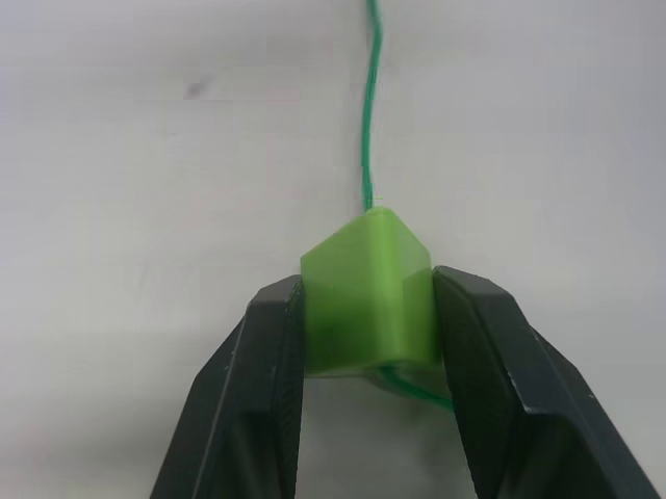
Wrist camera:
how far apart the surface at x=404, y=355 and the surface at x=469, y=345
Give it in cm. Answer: 1.2 centimeters
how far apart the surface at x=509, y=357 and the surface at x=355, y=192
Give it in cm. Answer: 6.2 centimeters
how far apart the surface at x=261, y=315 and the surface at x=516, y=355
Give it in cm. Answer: 4.2 centimeters
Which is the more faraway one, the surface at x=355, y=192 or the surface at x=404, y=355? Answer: The surface at x=355, y=192 lies farther out.
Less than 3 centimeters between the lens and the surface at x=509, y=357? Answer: no
